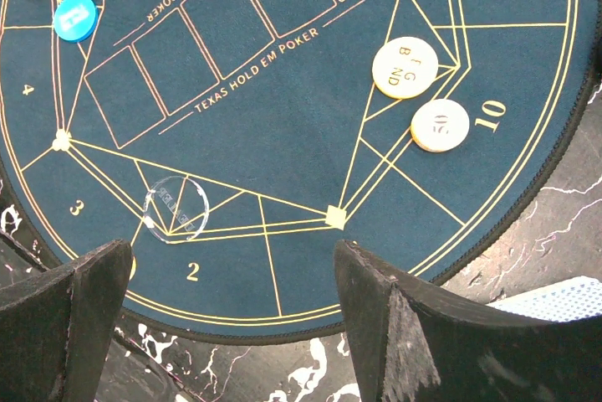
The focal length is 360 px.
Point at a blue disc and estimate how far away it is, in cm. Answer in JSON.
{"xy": [74, 18], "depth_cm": 37.4}
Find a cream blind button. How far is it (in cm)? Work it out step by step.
Position in the image: (405, 68)
Edge pixels: (372, 73), (437, 62)
Span in pixels = sqrt((437 - 372)**2 + (73 - 62)**2) = 66 px
Physical span ~ 5.1 cm
Depth = focal length * physical span / span in pixels = 360 * 5.1 / 66 = 27.8 cm
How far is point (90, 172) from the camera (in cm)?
37.2
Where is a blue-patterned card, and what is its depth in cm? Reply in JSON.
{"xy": [555, 296], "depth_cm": 27.0}
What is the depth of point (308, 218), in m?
0.314
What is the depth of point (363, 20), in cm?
30.9
